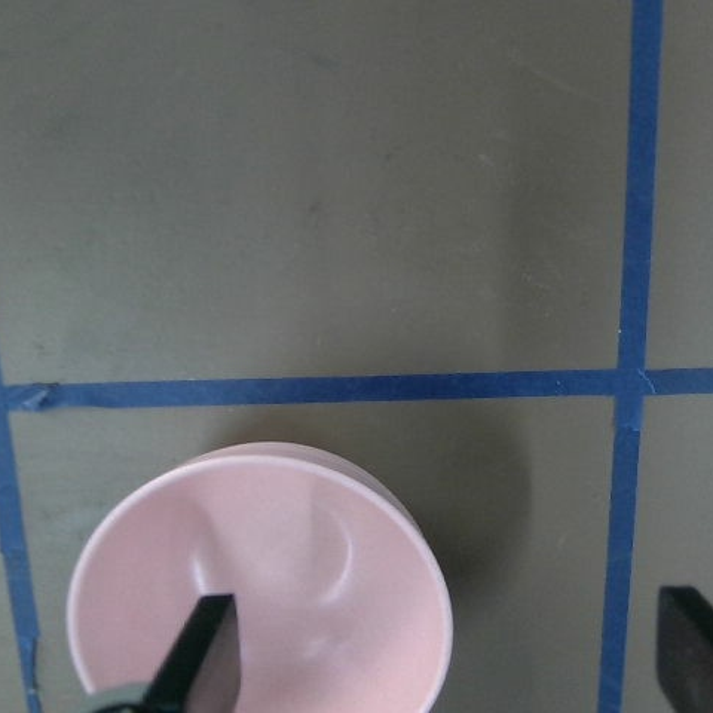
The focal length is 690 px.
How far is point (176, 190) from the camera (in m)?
0.236
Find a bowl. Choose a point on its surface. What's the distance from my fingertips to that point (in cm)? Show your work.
Where the fingertips would meet: pixel (443, 607), depth ~ 16.0 cm
Bowl: pixel (265, 593), depth ~ 27.0 cm
Forward = object depth - fingertip depth = 27.0 - 16.0 = 11.0 cm
Right of the fingertips ~ -6.2 cm
Down from the fingertips ~ 3.4 cm
Distance = sqrt(forward**2 + right**2 + down**2) = sqrt(11.0**2 + (-6.2)**2 + 3.4**2) = 13.1 cm
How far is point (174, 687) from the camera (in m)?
0.111
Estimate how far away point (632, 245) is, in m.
0.240
